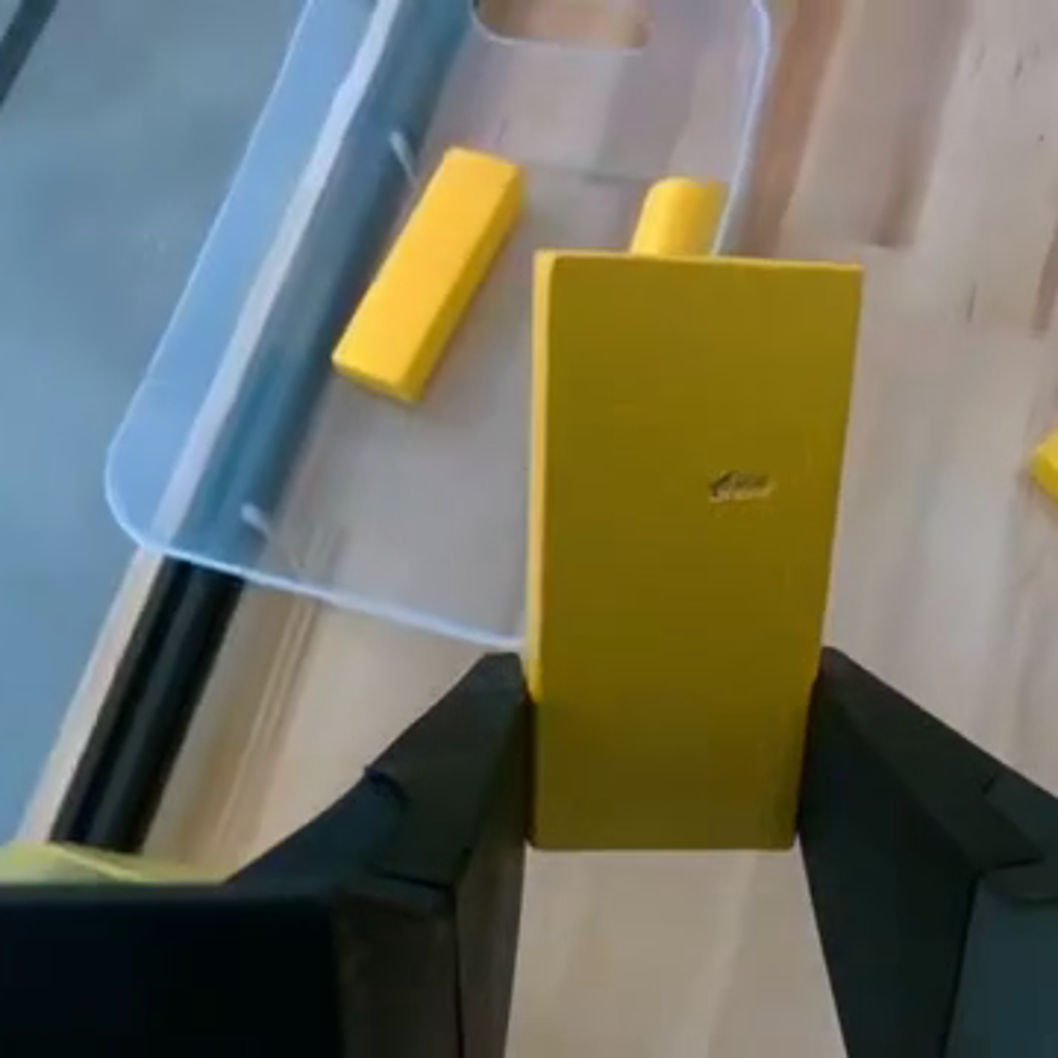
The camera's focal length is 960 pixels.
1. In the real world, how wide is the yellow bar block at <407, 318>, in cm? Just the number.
3.1
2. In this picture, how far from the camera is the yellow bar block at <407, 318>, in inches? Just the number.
12.5
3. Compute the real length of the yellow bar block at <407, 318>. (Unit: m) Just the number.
0.092
